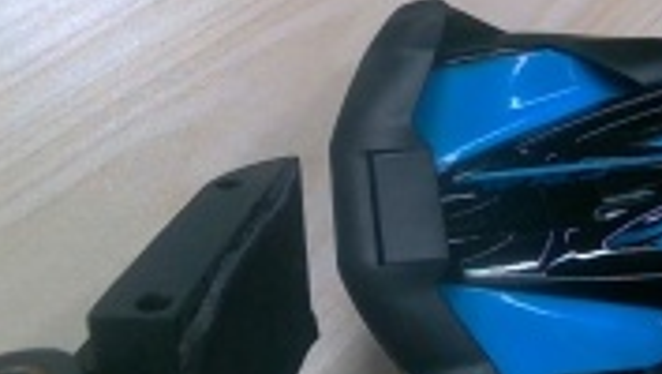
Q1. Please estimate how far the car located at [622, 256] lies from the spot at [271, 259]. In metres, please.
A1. 0.045m

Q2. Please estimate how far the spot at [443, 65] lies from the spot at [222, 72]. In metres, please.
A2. 0.059m

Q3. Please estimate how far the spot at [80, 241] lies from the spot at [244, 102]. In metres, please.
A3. 0.038m

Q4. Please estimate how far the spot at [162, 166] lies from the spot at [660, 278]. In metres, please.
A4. 0.090m

